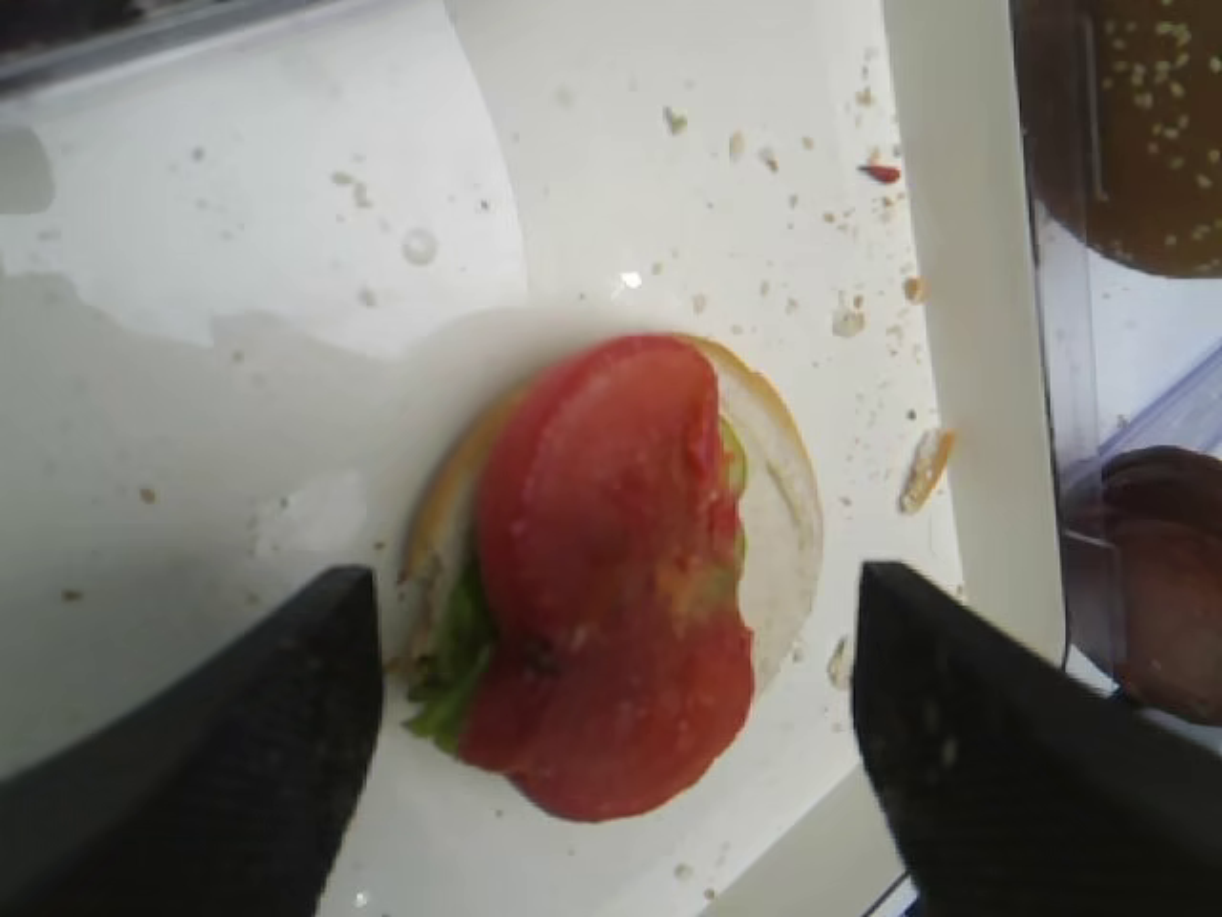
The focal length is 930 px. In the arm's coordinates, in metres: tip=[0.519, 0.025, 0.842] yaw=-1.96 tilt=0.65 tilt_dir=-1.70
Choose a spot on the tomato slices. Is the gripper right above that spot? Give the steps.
Tomato slices: at (611, 575)
Where the gripper would land: (524, 575)
Gap right in the picture ≈ 0.016 m
Gap up in the picture ≈ -0.004 m
Picture right, in the arm's axes = (cos(yaw), sin(yaw)) = (cos(-1.96), sin(-1.96)) = (-0.379, -0.925)
Picture up, in the arm's axes = (-sin(yaw), cos(yaw)) = (0.925, -0.379)
Move = gap right × picture right + gap up × picture up = 0.016 × (-0.379, -0.925) + (-0.004) × (0.925, -0.379) = (-0.010, -0.013) m
Goal = tip + move = (0.519, 0.025) + (-0.010, -0.013) = (0.509, 0.012) m
Length of the move = √((-0.010)² + (-0.013)²) = 0.016 m
Lined up (within 0.02 m)? 0.016 < 0.02, so yes
